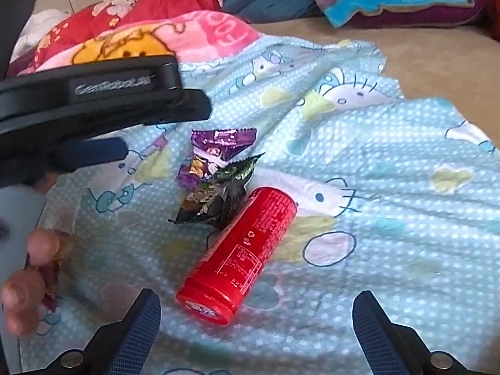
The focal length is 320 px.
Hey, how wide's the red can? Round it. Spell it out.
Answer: three centimetres
